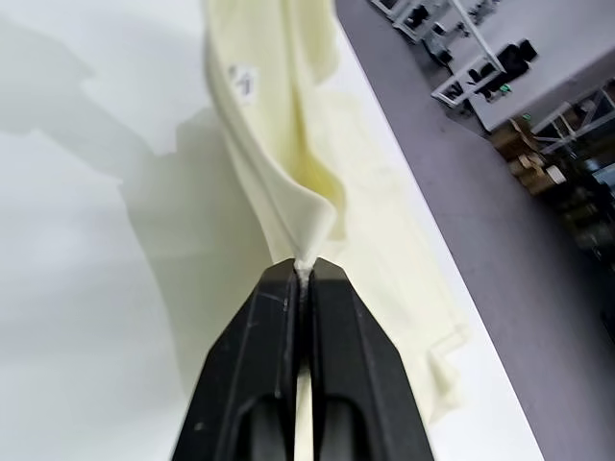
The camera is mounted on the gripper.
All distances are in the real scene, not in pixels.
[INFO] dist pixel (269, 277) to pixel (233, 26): 118mm.
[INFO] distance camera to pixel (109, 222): 145mm.
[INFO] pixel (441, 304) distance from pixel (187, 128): 301mm.
